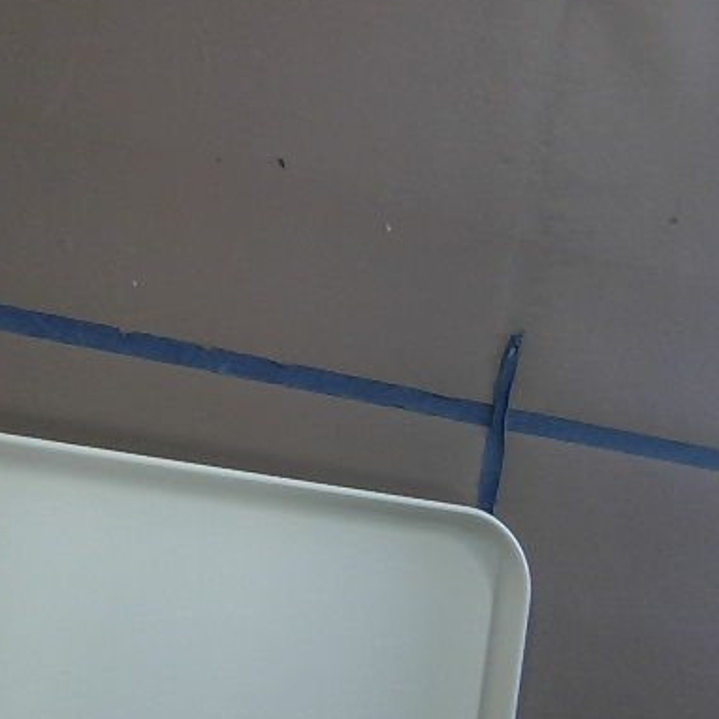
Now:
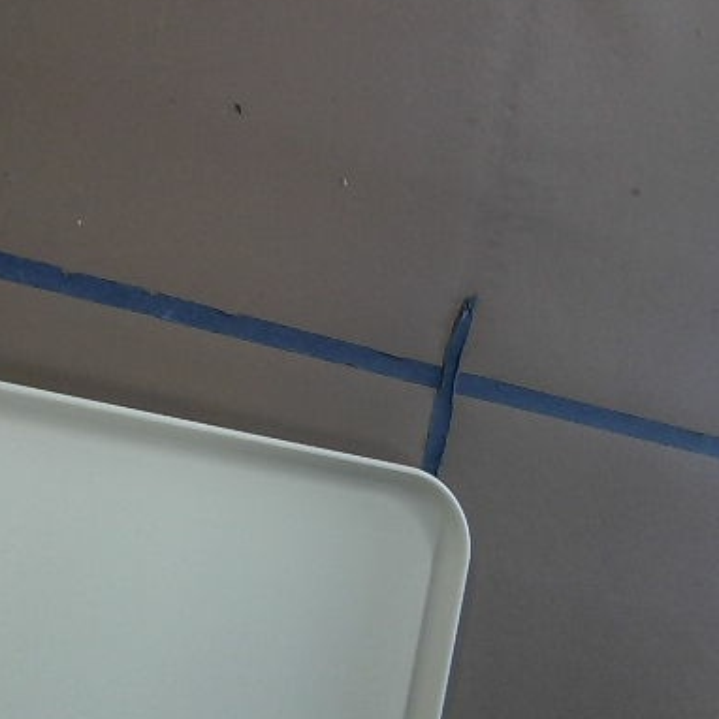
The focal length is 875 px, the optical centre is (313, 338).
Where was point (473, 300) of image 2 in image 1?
[519, 336]
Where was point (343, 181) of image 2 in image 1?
[387, 227]
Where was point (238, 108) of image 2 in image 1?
[281, 162]
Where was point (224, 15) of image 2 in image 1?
[264, 73]
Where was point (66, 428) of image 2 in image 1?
[131, 485]
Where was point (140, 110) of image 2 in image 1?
[187, 170]
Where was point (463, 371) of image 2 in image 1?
[513, 408]
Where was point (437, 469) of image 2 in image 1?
[492, 507]
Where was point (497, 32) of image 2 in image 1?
[529, 72]
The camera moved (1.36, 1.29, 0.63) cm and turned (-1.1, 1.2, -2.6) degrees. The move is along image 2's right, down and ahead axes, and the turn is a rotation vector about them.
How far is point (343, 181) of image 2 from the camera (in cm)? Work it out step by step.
In image 1: (387, 227)
Lens distortion: small
Without the rotation = (387, 227) rotated by (1.1, -1.2, 2.6) degrees = (374, 213)
Shift in y = 213 - 181 = 32 px
Pixels from centre = 213 - 338 = -125 px
Depth = (focal length * move down - pixels from centre * move ahead) / shift = (875 * 1.29 - (-125) * 0.63) / 32 = (1128.75 - (-78.75)) / 32 = 1207.5 / 32 = 37.7 cm
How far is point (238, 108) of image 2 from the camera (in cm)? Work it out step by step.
In image 1: (281, 162)
Lens distortion: small
Without the rotation = (281, 162) rotated by (1.1, -1.2, 2.6) degrees = (271, 143)
Shift in y = 143 - 108 = 35 px
Pixels from centre = 143 - 338 = -195 px
Depth = (focal length * move down - pixels from centre * move ahead) / shift = (875 * 1.29 - (-195) * 0.63) / 35 = (1128.75 - (-122.85)) / 35 = 1251.6 / 35 = 35.8 cm
